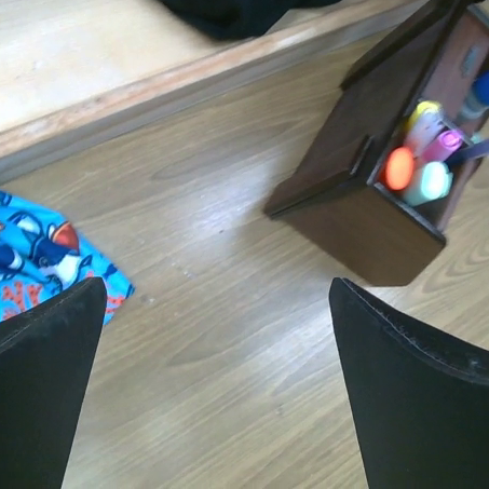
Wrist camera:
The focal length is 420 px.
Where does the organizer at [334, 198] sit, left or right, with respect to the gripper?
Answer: Easy: right.
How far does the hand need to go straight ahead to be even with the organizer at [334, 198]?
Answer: Approx. 0.130 meters.
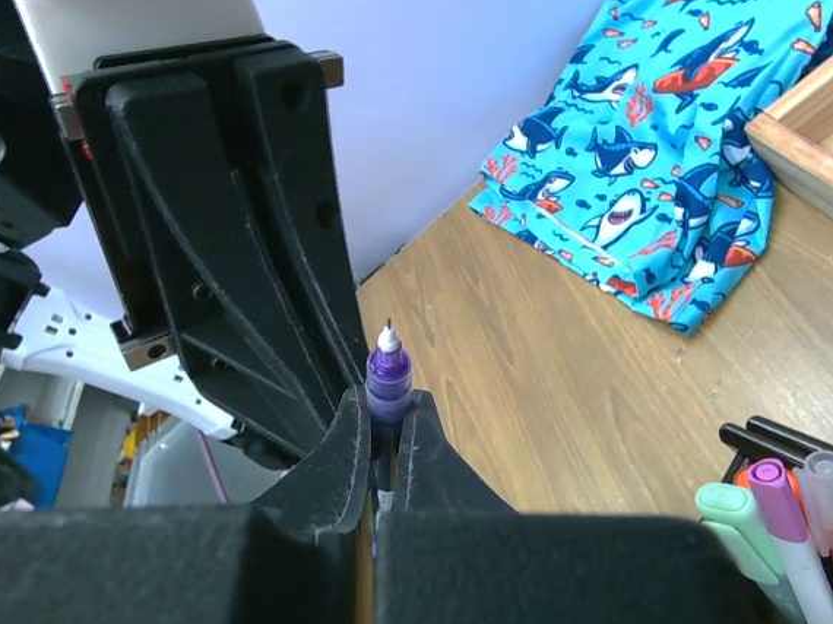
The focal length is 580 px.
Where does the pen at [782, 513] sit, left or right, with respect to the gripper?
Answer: Easy: right.
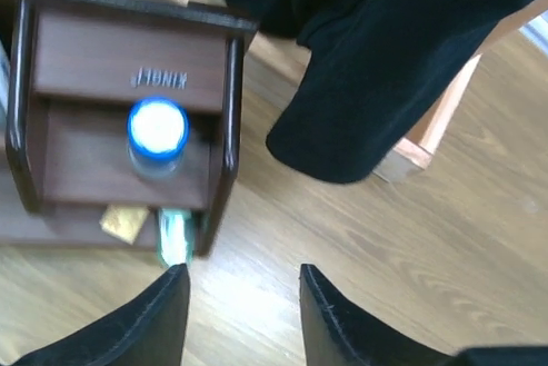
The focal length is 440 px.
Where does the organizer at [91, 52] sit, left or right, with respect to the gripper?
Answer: Easy: left.
